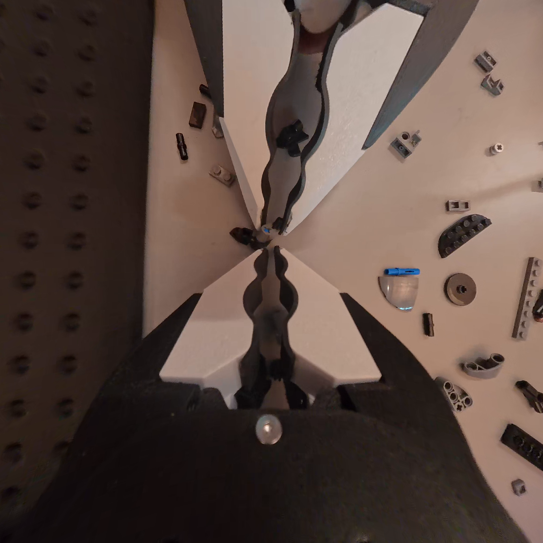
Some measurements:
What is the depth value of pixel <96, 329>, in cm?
12.3 cm
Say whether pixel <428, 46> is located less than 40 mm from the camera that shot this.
no
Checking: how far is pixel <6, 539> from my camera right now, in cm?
11.3 cm
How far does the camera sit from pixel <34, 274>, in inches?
4.8 in
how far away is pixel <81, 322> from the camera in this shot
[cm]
12.2 cm
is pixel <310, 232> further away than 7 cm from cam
yes
